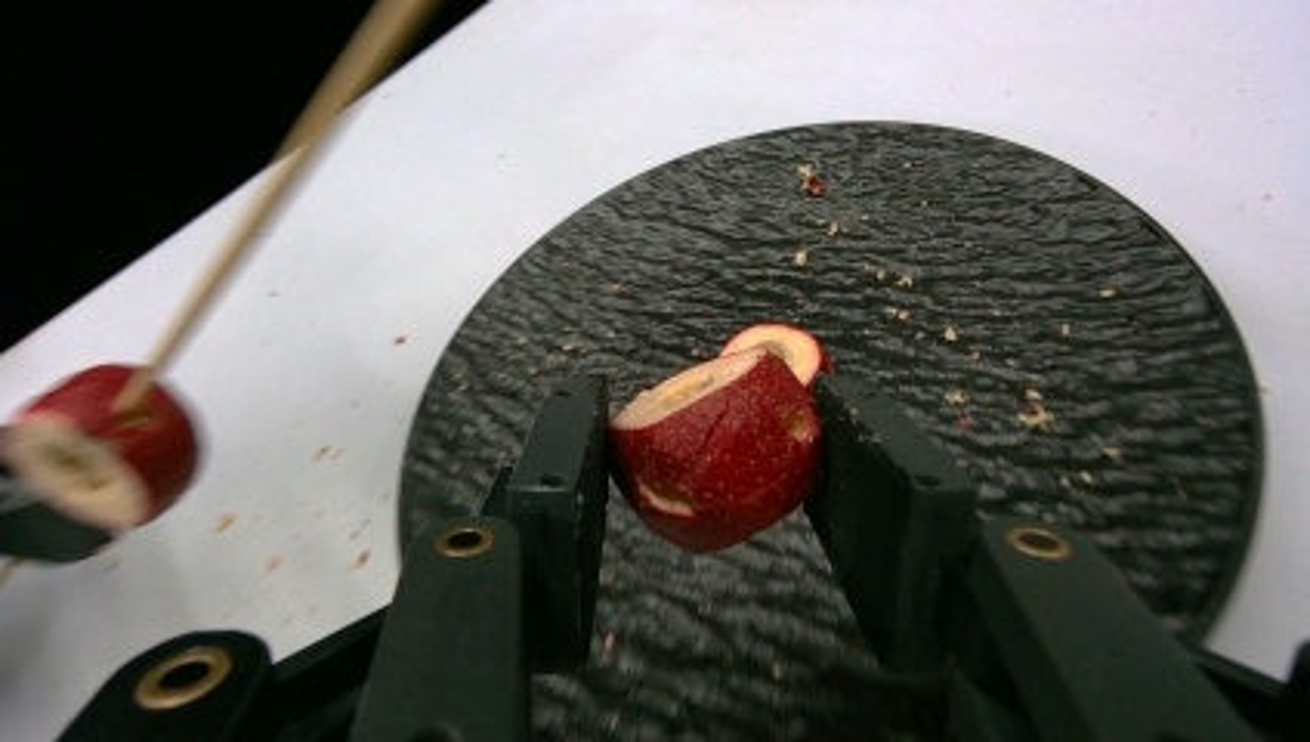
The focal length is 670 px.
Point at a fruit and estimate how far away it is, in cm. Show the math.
Pixel: (715, 437)
Edges: (625, 499), (813, 405)
Span in the image = √((813 - 625)² + (499 - 405)²) = 210 px
True span ≈ 2.9 cm
Depth = focal length · true span / span in the image = 670 · 2.9 / 210 = 9.3 cm
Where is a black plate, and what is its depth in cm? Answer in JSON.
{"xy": [962, 236], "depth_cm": 18.8}
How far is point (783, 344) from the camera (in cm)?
17.1
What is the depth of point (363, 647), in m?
0.059
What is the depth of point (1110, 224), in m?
0.166
